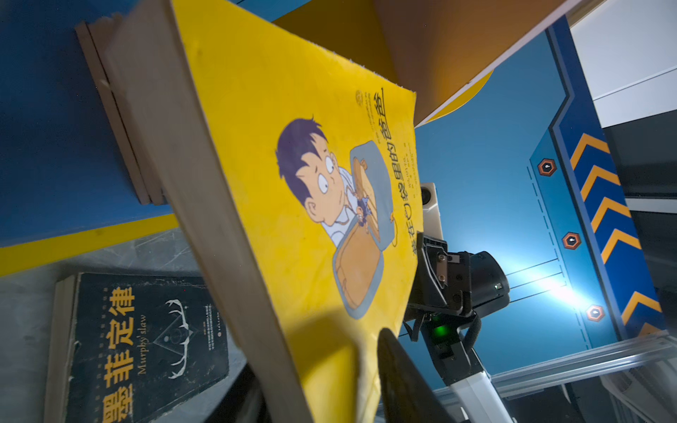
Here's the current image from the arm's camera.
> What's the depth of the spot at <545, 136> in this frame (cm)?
62.5 centimeters.
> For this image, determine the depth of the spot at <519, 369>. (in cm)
67.1 centimeters.
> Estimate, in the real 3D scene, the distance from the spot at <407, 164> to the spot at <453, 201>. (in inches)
21.7 inches.
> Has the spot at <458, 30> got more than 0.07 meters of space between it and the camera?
Yes.
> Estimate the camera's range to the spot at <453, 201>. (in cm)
66.4 centimeters.
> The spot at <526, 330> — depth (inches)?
26.1 inches.
